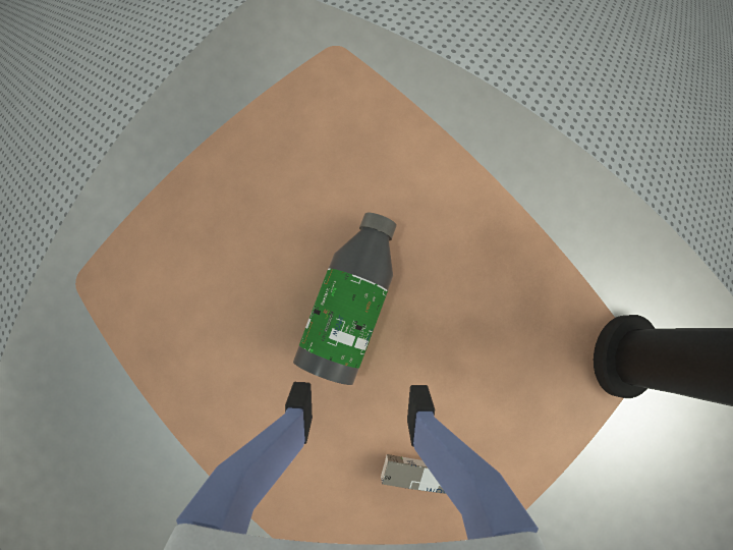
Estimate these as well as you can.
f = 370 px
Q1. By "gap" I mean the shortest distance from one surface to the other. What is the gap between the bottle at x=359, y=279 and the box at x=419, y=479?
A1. Around 0.079 m.

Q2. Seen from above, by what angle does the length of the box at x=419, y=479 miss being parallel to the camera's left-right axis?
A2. Around 13 degrees.

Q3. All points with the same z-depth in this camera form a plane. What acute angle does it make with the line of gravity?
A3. Around 82 degrees.

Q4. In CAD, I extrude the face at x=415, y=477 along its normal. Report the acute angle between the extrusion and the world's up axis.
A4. Around 0 degrees.

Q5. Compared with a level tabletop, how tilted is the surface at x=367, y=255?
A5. Around 26 degrees.

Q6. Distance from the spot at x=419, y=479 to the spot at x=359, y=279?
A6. Around 0.188 m.

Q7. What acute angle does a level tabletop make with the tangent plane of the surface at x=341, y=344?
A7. Around 15 degrees.

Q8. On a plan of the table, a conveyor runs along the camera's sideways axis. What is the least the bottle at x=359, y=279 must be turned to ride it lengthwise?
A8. Around 70 degrees.

